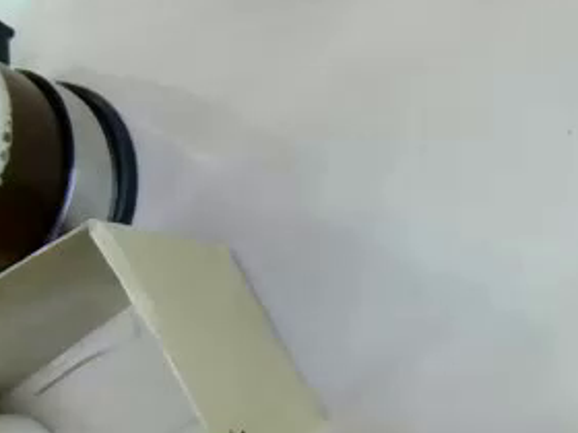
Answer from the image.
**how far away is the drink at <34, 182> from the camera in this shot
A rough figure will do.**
268 millimeters

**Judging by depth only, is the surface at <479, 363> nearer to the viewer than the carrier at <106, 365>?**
Yes

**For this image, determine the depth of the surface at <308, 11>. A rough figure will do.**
311 millimeters

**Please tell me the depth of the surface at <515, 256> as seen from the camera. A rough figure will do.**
266 millimeters

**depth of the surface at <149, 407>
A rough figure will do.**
306 millimeters

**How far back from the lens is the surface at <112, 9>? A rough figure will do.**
347 millimeters

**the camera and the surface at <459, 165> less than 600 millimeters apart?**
Yes

